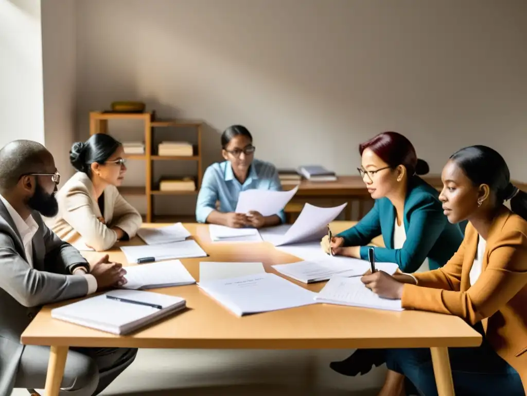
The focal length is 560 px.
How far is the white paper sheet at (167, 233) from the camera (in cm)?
255.5
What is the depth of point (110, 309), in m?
1.539
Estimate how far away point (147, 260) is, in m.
2.109
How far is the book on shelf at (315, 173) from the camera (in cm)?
461.3
